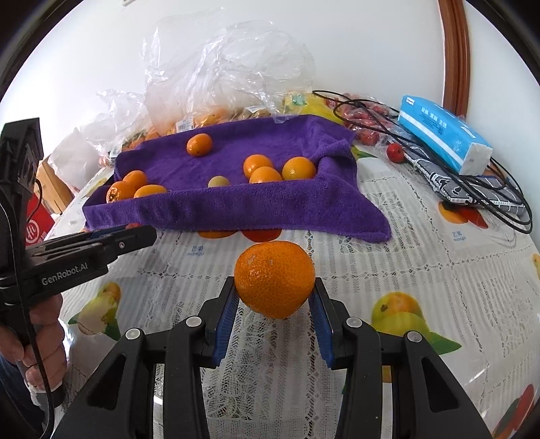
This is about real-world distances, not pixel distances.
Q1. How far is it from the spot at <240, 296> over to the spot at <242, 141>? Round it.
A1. 11 inches

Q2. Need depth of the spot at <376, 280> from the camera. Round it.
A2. 5 inches

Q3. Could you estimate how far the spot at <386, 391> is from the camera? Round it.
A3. 3 inches

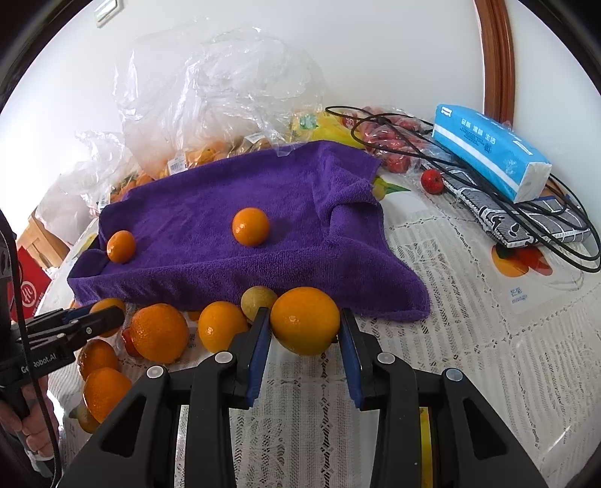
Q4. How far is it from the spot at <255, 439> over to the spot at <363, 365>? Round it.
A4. 3 inches

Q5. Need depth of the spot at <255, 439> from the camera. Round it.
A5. 4 inches

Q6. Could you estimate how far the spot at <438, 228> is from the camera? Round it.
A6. 7 inches

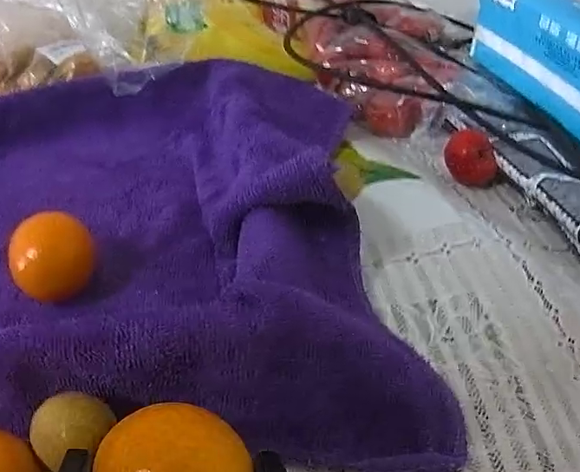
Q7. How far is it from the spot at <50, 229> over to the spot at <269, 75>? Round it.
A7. 6 inches

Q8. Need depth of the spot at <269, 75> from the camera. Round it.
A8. 11 inches

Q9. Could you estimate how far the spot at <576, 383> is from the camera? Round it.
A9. 6 inches

